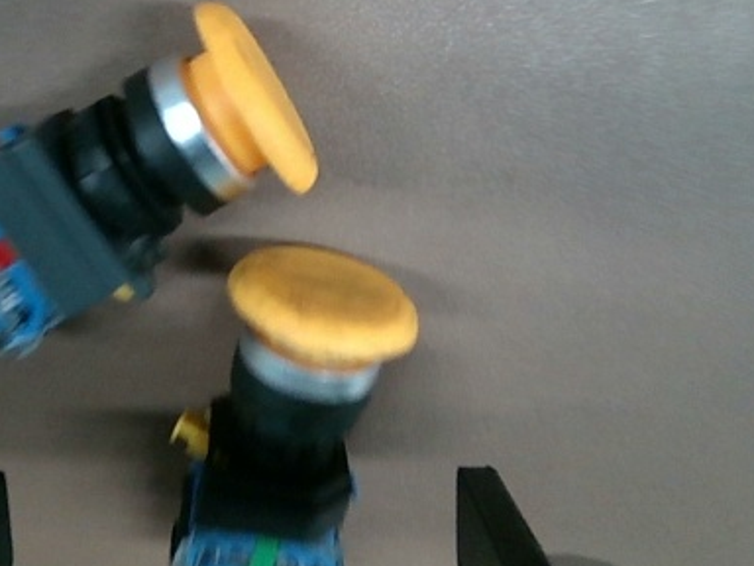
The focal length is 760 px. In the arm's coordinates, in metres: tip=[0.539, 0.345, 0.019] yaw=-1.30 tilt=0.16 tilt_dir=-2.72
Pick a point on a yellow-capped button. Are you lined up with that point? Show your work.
Yellow-capped button: at (328, 311)
Spot straight below the gripper: (233, 482)
Offset right in the picture ≈ 0.019 m
Offset up in the picture ≈ 0.043 m
Picture right, in the arm's axes = (cos(yaw), sin(yaw)) = (cos(-1.30), sin(-1.30)) = (0.267, -0.964)
Picture up, in the arm's axes = (-sin(yaw), cos(yaw)) = (0.964, 0.267)
Move = offset right * picture right + offset up * picture up = 0.019 * (0.267, -0.964) + 0.043 * (0.964, 0.267) = (0.047, -0.007) m
New position = tip + move = (0.539, 0.345) + (0.047, -0.007) = (0.586, 0.338) m
Distance to move = sqrt(0.047^2 + (-0.007)^2) = 0.048 m
Lined up (within 0.02 m)? 0.048 >= 0.02, so no
